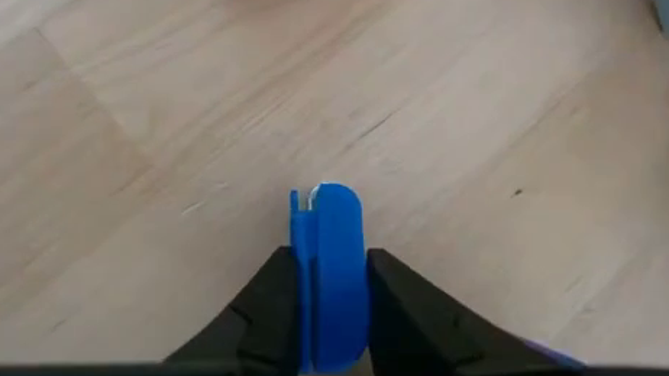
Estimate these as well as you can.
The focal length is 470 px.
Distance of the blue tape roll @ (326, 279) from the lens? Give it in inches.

3.6 in.

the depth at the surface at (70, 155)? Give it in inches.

3.6 in.

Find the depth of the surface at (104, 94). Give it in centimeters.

9.4 cm.

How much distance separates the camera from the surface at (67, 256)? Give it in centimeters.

9.1 cm.

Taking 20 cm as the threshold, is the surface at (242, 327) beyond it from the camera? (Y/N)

N.

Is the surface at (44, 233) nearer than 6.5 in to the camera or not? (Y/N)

Y.

